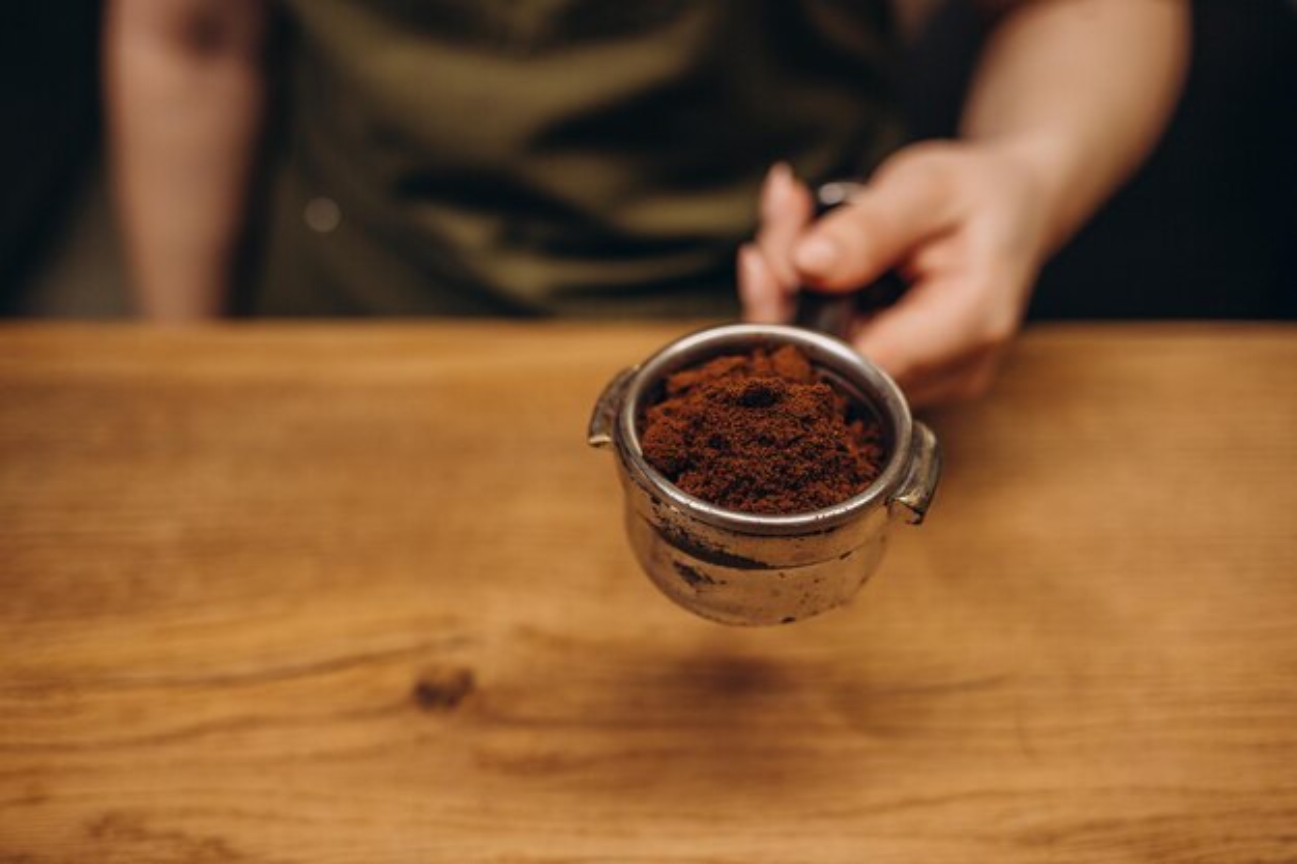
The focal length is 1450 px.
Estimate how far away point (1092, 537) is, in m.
0.44
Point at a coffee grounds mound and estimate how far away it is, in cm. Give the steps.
Pixel: (761, 436)
Opposite edges: (643, 417), (883, 454)
Span in the image = sqrt((883 - 643)**2 + (454 - 417)**2) = 243 px
Physical span ~ 5.6 cm
Depth = focal length * physical span / span in the image = 1450 * 5.6 / 243 = 33.4 cm
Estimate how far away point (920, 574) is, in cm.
43.2
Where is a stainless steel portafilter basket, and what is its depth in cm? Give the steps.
Pixel: (763, 543)
Opposite edges: (622, 485), (929, 502)
Span in the image = sqrt((929 - 622)**2 + (502 - 485)**2) = 307 px
Physical span ~ 7.2 cm
Depth = focal length * physical span / span in the image = 1450 * 7.2 / 307 = 34.0 cm
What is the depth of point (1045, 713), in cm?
40.0
